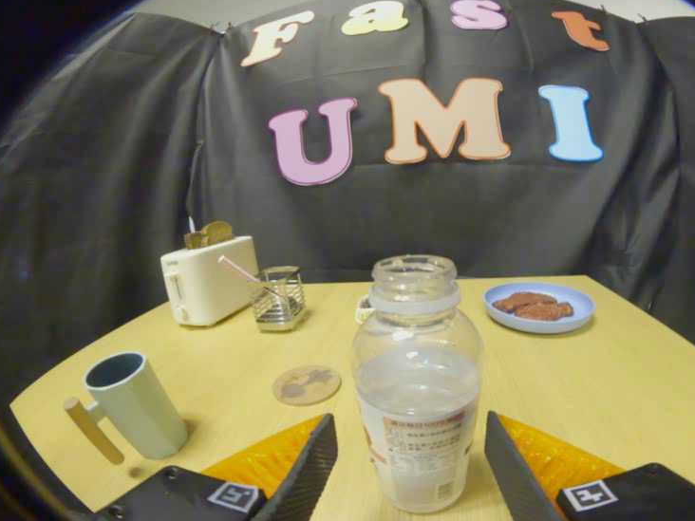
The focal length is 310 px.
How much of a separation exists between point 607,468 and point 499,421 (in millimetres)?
59

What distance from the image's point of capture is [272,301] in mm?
510

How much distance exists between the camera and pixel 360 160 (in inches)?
33.02

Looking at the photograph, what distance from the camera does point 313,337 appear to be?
0.451 meters

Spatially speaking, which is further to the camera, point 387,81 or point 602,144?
point 387,81

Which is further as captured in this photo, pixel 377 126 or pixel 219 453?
pixel 377 126

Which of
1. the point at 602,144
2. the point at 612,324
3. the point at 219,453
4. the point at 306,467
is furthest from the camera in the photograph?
the point at 602,144

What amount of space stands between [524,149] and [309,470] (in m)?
0.847

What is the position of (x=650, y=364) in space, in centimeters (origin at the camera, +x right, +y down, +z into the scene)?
(34.5, 13.0, 21.1)

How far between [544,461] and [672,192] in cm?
91.5

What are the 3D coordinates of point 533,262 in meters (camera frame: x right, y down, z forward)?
(0.465, -0.006, 0.689)

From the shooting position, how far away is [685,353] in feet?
0.648

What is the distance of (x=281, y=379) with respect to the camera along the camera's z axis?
0.336 meters

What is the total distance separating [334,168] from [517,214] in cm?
52.3

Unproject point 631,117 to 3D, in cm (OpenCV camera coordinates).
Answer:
(69.9, -49.7, 47.9)

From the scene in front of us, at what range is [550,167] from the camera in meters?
0.640

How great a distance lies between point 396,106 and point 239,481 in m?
0.924

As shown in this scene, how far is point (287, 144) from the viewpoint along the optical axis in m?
0.918

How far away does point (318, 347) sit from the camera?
16.26 inches

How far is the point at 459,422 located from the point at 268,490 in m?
0.086

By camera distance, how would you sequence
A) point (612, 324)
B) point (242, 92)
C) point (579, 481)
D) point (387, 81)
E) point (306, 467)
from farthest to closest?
point (242, 92), point (387, 81), point (612, 324), point (306, 467), point (579, 481)

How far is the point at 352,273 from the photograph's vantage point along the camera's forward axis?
90.8cm

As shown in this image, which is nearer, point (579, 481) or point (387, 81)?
point (579, 481)
